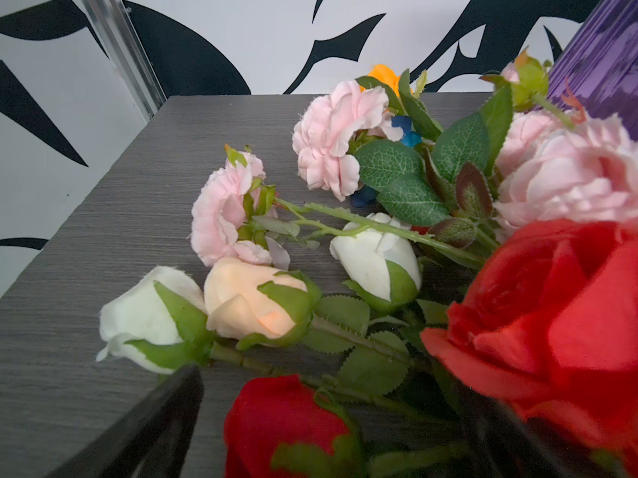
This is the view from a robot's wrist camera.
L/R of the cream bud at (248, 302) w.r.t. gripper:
Left.
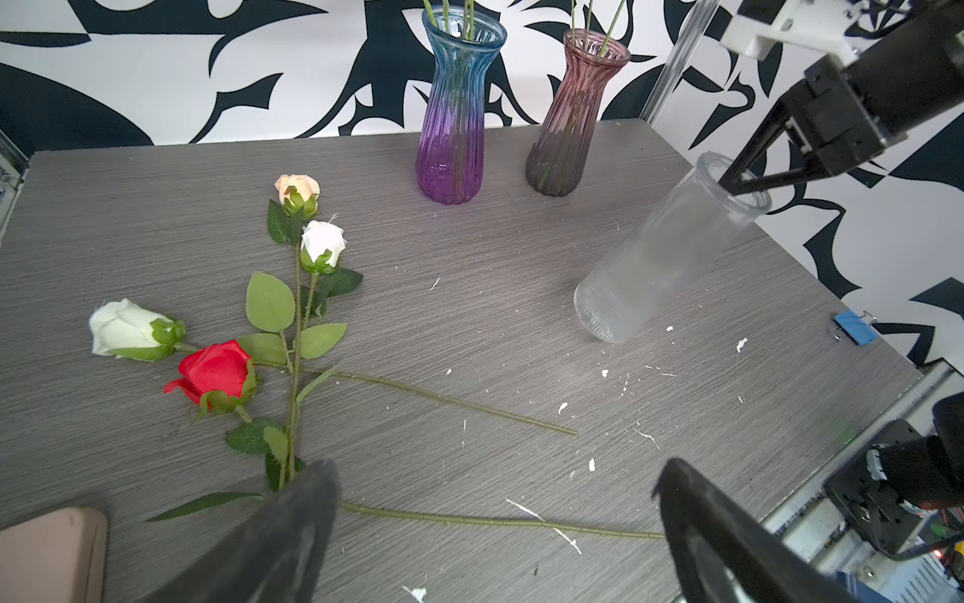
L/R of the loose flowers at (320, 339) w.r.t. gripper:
Left.
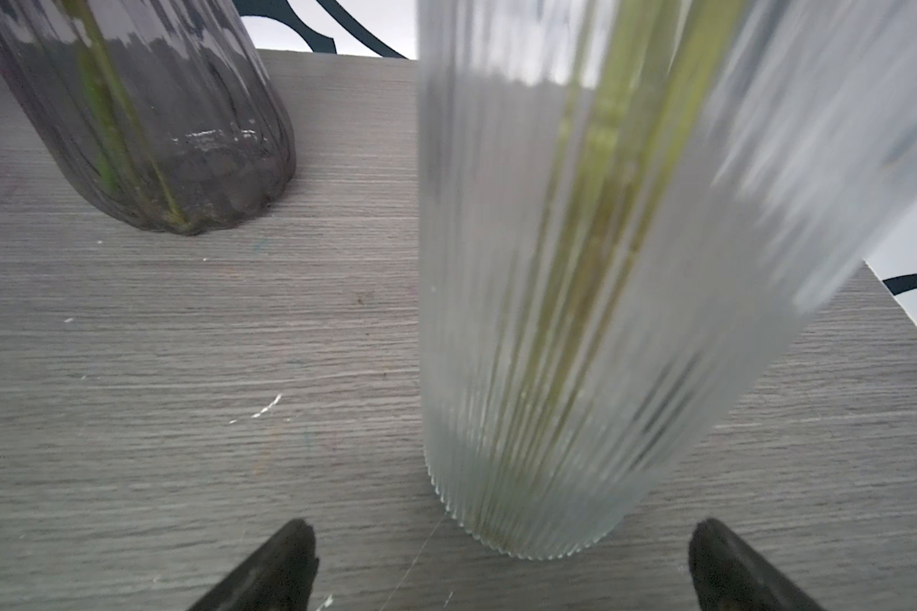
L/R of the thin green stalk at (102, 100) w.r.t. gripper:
Left.
